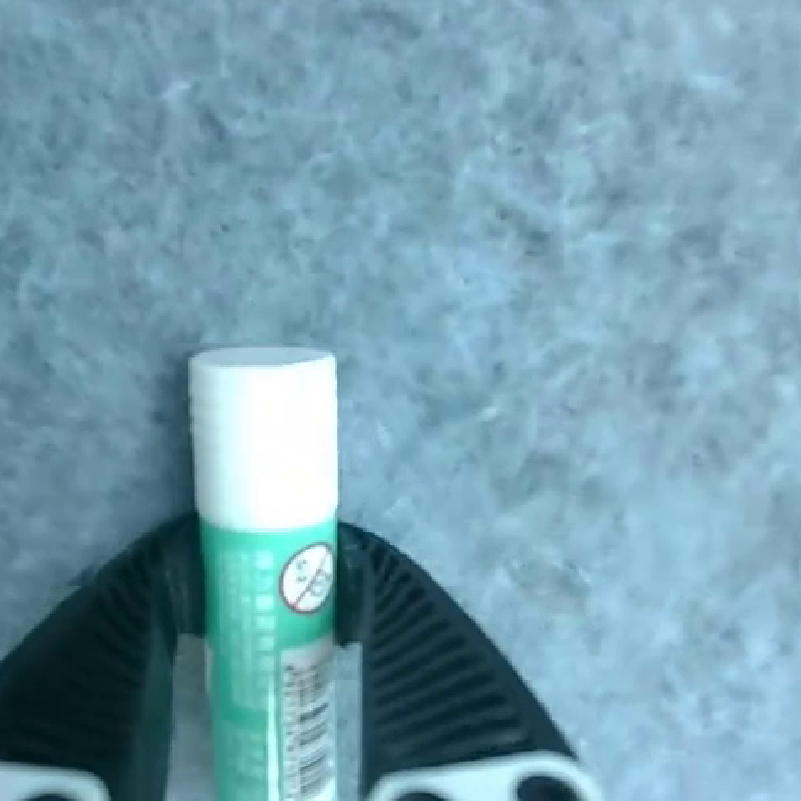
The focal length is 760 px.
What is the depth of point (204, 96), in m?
0.100
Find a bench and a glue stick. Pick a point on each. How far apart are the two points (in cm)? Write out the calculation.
Bench: at (586, 246), depth ≈ 10.7 cm
Glue stick: at (263, 423), depth ≈ 9.8 cm
Difference in the image plane ≈ 5.1 cm
Depth difference = 10.7 − 9.8 = 0.9 cm
Total distance = √(difference in the image plane² + depth difference²) = √(5.1² + 0.9²) = 5.2 cm
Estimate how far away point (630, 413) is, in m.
0.114
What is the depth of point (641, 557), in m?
0.121
